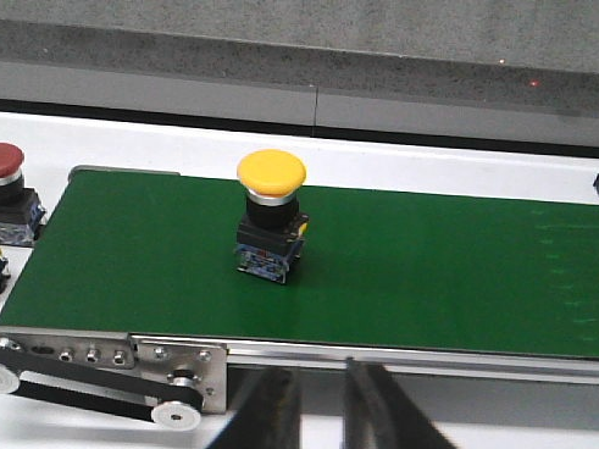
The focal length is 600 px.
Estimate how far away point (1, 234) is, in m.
0.464
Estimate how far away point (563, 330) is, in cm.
36.0
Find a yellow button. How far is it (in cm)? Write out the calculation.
Position in the image: (272, 171)
Edge pixels: (238, 173), (305, 173)
Span in pixels = 305 - 238 = 67 px
Physical span ~ 3.7 cm
Distance = focal length * physical span / span in pixels = 600 * 3.7 / 67 = 33.1 cm
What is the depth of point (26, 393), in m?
0.331
